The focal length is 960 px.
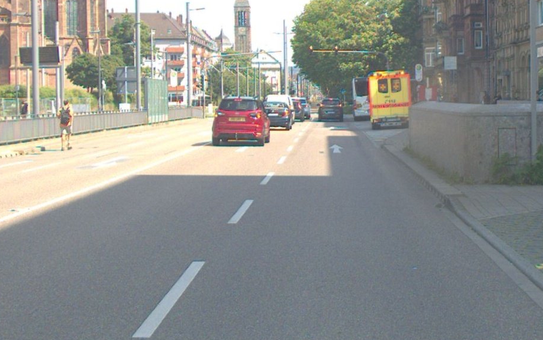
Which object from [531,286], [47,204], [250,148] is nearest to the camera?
[531,286]

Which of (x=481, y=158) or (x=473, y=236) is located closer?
(x=473, y=236)

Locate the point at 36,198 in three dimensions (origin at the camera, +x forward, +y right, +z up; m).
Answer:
(15.82, -3.78, -0.43)

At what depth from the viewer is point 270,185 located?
17.9 metres

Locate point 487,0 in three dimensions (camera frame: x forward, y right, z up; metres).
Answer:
(77.65, 17.81, 13.28)

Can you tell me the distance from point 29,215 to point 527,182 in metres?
8.41

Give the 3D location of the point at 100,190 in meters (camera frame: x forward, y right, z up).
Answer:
(16.97, -2.96, -0.32)

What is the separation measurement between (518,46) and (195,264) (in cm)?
5999

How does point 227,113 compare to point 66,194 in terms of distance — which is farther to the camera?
point 227,113

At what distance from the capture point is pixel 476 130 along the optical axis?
16723mm

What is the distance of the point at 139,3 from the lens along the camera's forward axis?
5682 centimetres

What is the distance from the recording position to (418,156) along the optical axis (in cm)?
2448

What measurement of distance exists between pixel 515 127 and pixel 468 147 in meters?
0.89

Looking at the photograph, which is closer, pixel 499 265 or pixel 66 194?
pixel 499 265

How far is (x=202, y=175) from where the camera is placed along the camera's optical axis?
20.2 m

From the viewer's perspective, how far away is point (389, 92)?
4776cm

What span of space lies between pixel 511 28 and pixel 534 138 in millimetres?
52647

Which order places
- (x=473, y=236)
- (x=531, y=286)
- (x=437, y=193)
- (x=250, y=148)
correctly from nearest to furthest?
(x=531, y=286) < (x=473, y=236) < (x=437, y=193) < (x=250, y=148)

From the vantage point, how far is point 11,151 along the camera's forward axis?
32944mm

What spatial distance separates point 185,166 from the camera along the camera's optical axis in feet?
75.1

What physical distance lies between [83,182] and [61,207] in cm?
490

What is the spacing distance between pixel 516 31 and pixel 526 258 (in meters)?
59.3

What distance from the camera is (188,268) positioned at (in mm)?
8871
